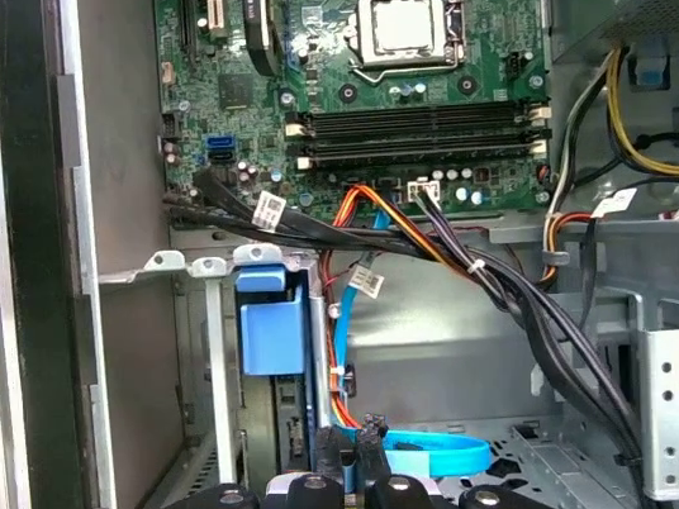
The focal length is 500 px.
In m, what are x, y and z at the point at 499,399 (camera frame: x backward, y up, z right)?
(-0.347, -0.099, 0.109)

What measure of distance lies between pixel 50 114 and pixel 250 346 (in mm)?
105

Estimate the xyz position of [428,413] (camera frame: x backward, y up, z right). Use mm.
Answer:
(-347, -109, 61)

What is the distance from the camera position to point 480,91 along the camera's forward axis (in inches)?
12.66

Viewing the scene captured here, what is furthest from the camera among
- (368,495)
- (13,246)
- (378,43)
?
(378,43)

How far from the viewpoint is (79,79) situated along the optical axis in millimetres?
169

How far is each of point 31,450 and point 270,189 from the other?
0.199 metres

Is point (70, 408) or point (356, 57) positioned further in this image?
point (356, 57)

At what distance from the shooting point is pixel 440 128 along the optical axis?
315 mm

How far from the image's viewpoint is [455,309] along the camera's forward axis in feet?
1.132

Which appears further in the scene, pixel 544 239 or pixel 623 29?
pixel 544 239

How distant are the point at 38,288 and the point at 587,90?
317 mm

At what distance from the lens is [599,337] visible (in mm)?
333

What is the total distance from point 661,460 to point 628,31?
0.226 meters

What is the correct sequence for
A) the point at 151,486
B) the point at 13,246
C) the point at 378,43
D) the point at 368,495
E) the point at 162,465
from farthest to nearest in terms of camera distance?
1. the point at 378,43
2. the point at 162,465
3. the point at 151,486
4. the point at 13,246
5. the point at 368,495

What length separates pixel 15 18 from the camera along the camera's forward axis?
0.526ft

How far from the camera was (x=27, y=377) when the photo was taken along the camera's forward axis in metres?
0.165

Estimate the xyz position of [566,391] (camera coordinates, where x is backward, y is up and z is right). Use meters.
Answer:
(-0.221, -0.060, 0.099)

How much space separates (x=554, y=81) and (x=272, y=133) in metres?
0.188

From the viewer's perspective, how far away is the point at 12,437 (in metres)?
0.343

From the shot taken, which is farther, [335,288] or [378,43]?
[378,43]

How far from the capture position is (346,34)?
1.044 ft

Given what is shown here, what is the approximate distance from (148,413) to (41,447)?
0.103m
